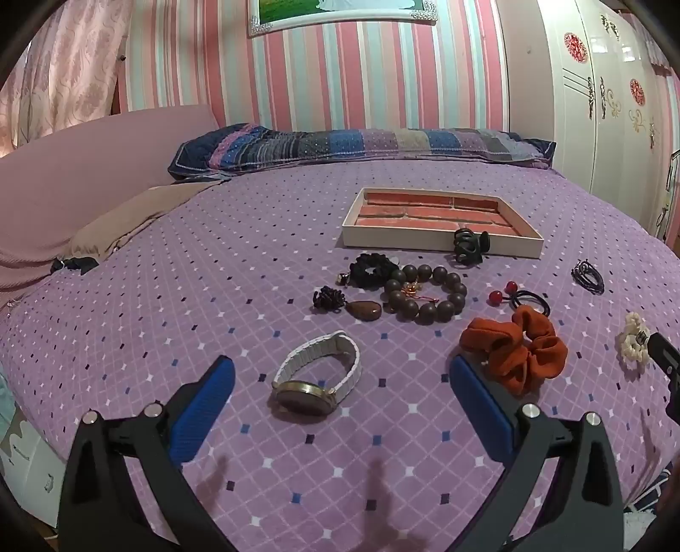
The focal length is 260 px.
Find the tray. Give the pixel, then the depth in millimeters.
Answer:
[442,244], 369 millimeters

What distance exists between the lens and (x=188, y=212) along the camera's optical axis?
727 millimetres

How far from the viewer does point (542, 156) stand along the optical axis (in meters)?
1.043

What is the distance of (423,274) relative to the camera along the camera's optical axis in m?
0.309

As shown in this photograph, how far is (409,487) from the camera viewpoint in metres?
0.130

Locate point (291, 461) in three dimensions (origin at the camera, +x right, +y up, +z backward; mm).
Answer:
(-36, -135, -156)

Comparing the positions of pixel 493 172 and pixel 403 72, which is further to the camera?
pixel 403 72

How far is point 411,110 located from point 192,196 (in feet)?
5.035

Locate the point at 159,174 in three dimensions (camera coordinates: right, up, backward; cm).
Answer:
(-100.6, 58.0, -111.3)

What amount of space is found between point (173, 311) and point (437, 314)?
0.323 meters

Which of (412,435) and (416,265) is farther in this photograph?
(416,265)

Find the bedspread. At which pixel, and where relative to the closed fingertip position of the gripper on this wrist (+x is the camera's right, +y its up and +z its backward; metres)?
(213, 276), offset (-0.189, 0.038, -0.228)

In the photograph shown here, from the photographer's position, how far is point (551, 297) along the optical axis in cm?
25.5

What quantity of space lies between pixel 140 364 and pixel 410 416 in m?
0.283

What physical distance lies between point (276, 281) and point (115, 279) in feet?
1.246

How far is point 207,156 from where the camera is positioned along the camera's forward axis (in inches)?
49.73

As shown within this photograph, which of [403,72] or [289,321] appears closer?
[289,321]

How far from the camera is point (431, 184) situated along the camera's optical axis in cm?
71.2

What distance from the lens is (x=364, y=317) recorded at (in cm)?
26.8
